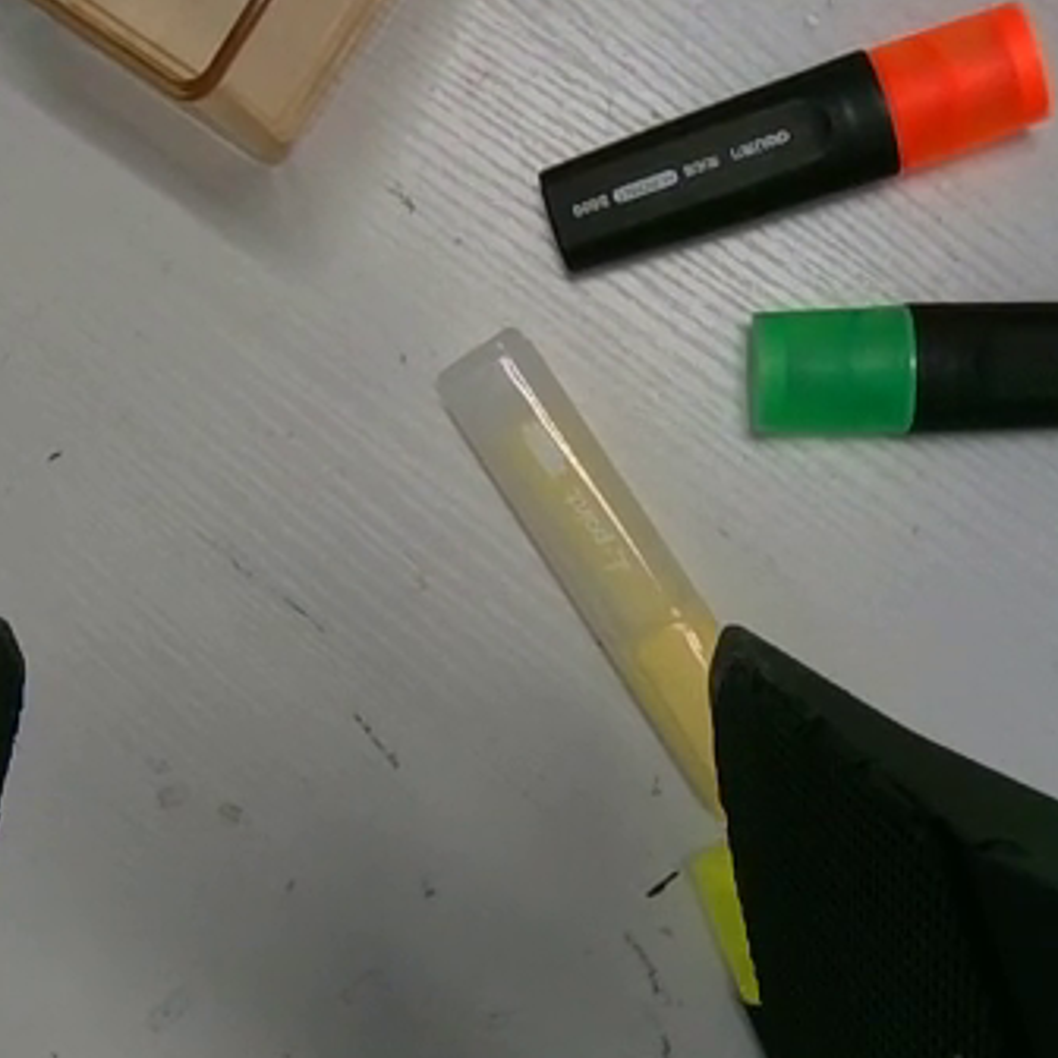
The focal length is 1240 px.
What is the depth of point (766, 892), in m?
0.124
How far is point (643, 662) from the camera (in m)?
0.267
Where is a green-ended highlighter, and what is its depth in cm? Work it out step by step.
Location: (892, 369)
Edges: (1012, 307), (1015, 427)
Apparent size = √((1015 - 1012)² + (427 - 307)²) = 120 px
True size ≈ 2.5 cm
Depth = focal length · true size / apparent size = 1240 · 2.5 / 120 = 25.8 cm
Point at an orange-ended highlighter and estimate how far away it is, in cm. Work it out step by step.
Location: (892, 108)
Edges: (553, 220), (1041, 61)
Apparent size = √((1041 - 553)² + (220 - 61)²) = 513 px
True size ≈ 10.4 cm
Depth = focal length · true size / apparent size = 1240 · 10.4 / 513 = 25.1 cm
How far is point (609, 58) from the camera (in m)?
0.277
